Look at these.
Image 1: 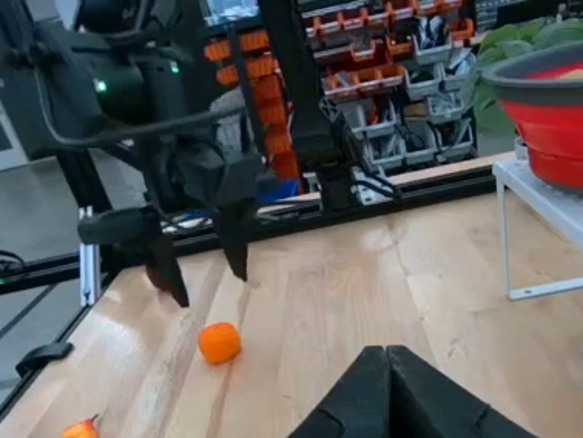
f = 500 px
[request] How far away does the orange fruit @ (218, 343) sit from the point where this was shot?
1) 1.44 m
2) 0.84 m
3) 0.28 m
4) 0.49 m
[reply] 4) 0.49 m
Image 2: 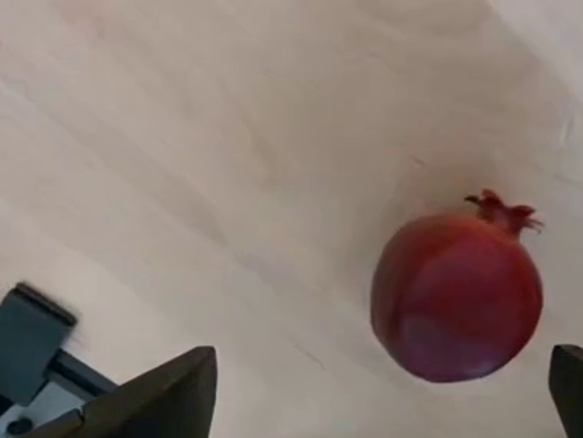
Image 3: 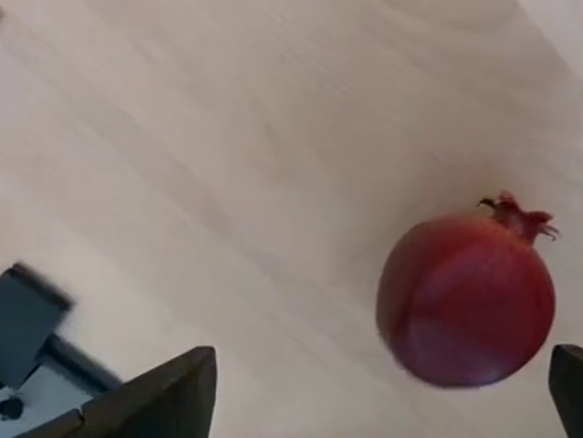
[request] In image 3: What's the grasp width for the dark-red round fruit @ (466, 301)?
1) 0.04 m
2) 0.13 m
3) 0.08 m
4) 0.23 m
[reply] 1) 0.04 m
